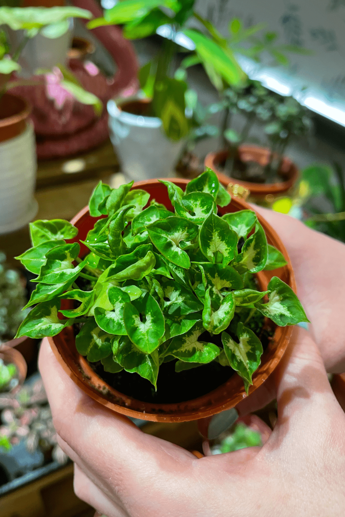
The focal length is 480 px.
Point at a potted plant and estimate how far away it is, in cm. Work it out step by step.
Position in the image: (162, 297)
Opposite edges: (23, 264), (304, 320)
Apparent span = sqrt((304 - 23)^2 + (320 - 264)^2) = 287 px
Actual span: about 13.2 cm
Distance = focal length * actual span / apparent span = 480 * 13.2 / 287 = 22.1 cm
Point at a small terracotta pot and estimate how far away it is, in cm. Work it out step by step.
Position in the image: (189, 405)
Opposite edges: (102, 403), (278, 238)
Apparent span = sqrt((278 - 102)^2 + (403 - 238)^2) = 241 px
Actual span: about 12.0 cm
Distance = focal length * actual span / apparent span = 480 * 12.0 / 241 = 23.9 cm
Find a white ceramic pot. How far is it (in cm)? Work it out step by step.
Position in the image: (141, 144)
Opposite edges: (106, 105), (172, 175)
Apparent span = sqrt((172 - 106)^2 + (175 - 105)^2) = 96 px
Actual span: about 10.1 cm
Distance = focal length * actual span / apparent span = 480 * 10.1 / 96 = 50.5 cm
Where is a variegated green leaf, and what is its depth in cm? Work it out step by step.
Position in the image: (243, 353)
Opposite edges: (238, 322), (247, 394)
Apparent span = sqrt((247 - 238)^2 + (394 - 322)^2) = 73 px
Actual span: about 3.2 cm
Distance = focal length * actual span / apparent span = 480 * 3.2 / 73 = 21.0 cm
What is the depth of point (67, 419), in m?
0.24
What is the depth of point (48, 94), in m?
0.52
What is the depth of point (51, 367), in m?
0.26
